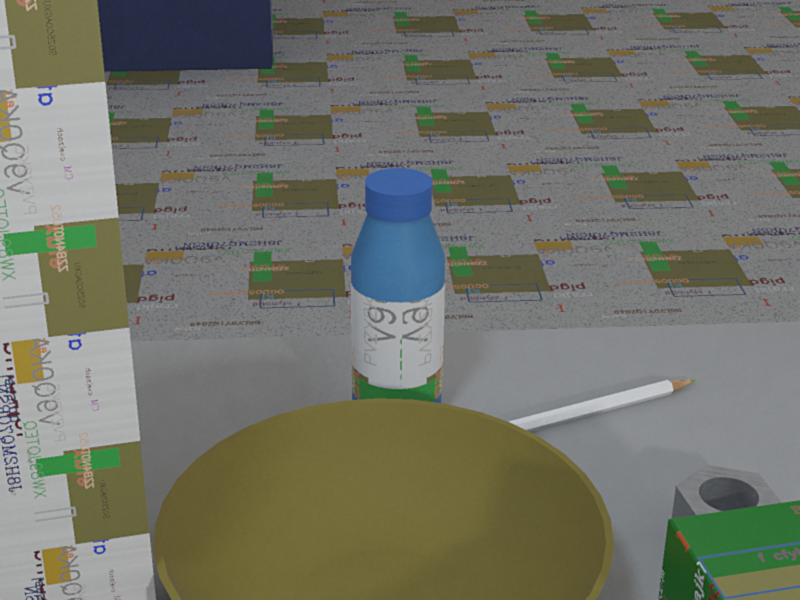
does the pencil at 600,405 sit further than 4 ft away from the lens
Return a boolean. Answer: false
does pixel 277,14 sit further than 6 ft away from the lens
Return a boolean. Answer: true
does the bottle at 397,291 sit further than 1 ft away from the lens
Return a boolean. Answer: true
